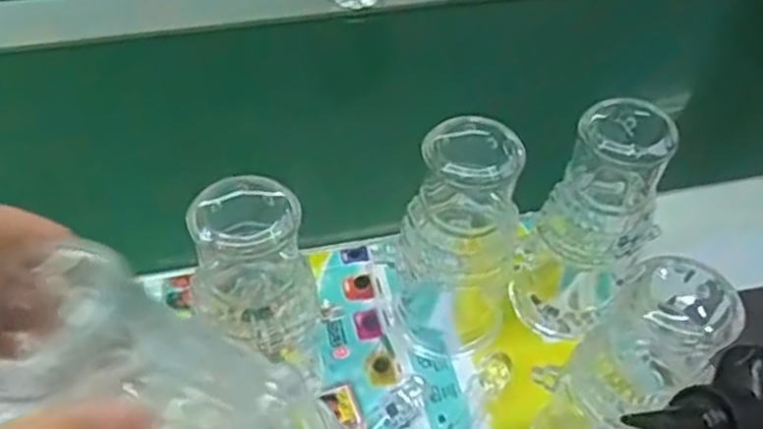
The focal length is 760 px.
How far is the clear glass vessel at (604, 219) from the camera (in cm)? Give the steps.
Edge pixels: (654, 104), (541, 337)
Actual size ≈ 16.7 cm
Apparent size = √((654 - 541)² + (337 - 104)²) = 259 px
Distance = focal length · actual size / apparent size = 760 · 16.7 / 259 = 49.0 cm
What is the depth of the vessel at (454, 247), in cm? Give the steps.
Edge pixels: (497, 120), (453, 350)
Actual size ≈ 14.6 cm
Apparent size = √((497 - 453)² + (350 - 120)²) = 234 px
Distance = focal length · actual size / apparent size = 760 · 14.6 / 234 = 47.4 cm
